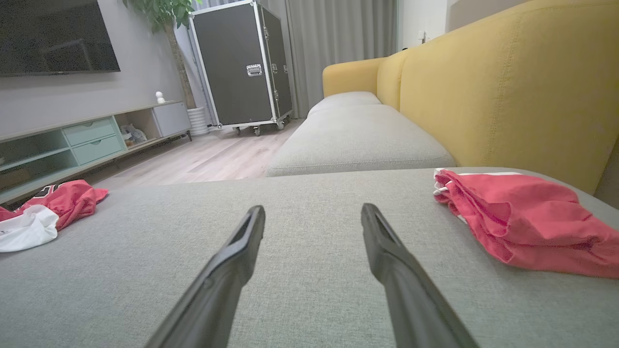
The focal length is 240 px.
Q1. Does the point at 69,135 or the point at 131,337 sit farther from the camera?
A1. It would be the point at 69,135.

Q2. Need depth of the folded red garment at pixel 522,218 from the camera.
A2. It's about 0.7 feet away.

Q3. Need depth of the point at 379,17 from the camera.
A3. Roughly 10.1 feet.

